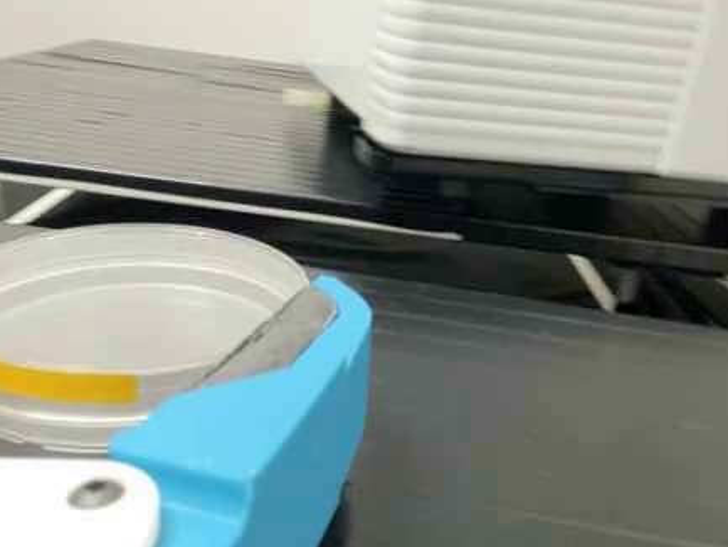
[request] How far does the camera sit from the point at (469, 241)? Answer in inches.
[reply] 15.6 inches
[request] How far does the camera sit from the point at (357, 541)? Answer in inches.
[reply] 6.3 inches
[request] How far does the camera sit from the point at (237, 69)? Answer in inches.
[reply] 32.6 inches
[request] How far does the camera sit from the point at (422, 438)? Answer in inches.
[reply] 7.7 inches
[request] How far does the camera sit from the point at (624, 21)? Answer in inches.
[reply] 12.1 inches
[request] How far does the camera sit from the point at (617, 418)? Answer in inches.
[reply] 8.6 inches
